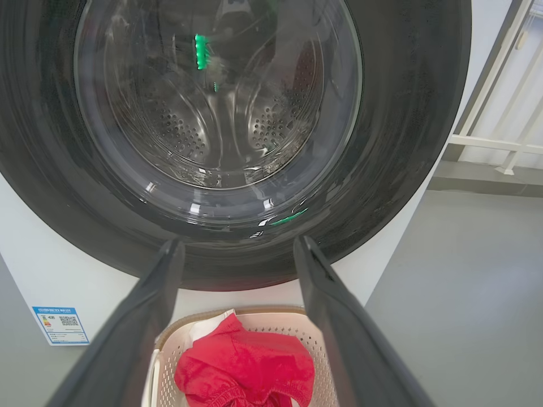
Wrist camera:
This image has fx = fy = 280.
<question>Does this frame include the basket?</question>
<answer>Yes</answer>
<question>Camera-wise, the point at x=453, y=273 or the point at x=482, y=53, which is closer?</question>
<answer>point at x=482, y=53</answer>
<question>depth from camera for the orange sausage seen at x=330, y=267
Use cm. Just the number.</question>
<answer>No orange sausage visible</answer>
